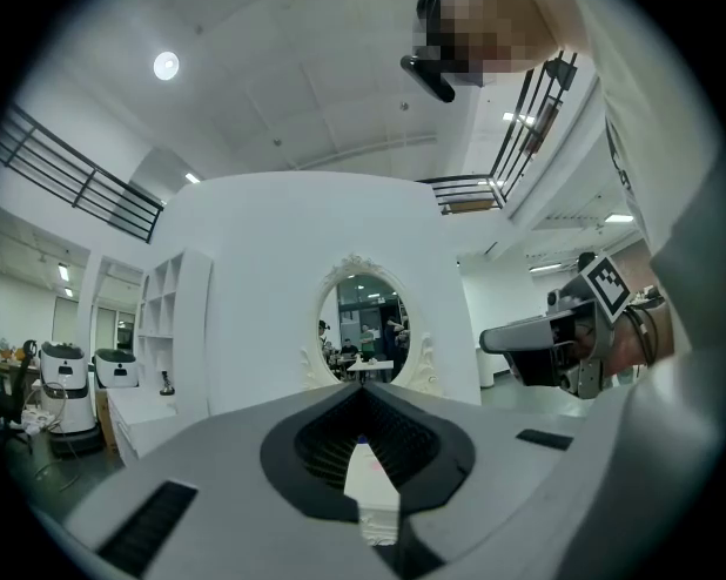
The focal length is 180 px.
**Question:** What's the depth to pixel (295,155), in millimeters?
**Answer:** 3831mm

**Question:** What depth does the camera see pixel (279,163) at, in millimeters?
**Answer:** 3915mm

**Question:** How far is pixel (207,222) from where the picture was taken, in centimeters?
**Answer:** 136.8cm

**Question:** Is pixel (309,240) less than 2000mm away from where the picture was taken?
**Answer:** Yep

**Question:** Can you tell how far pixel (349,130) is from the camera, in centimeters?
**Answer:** 346.2cm

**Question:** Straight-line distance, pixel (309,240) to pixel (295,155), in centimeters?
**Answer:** 451.5cm

